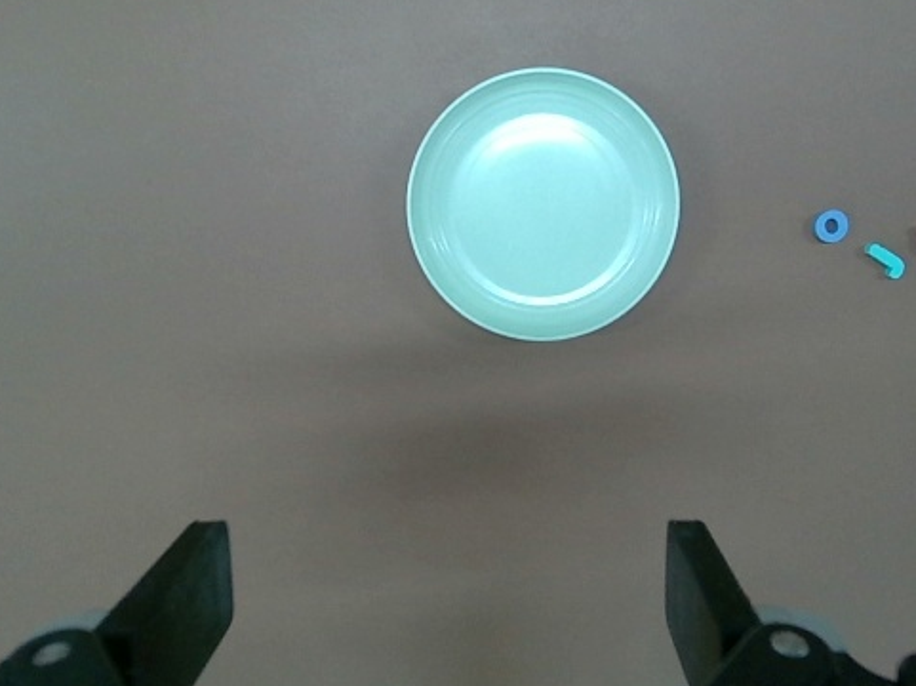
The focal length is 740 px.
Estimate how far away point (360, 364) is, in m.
0.575
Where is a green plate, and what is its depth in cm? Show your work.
Position in the image: (543, 202)
Endpoints: (543, 69), (543, 340)
Apparent size = 340 − 69 = 271 px
Real size ≈ 19.7 cm
Distance = focal length × real size ÷ apparent size = 740 × 19.7 ÷ 271 = 53.8 cm
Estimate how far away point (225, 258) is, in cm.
56.5
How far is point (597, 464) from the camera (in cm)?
58.3
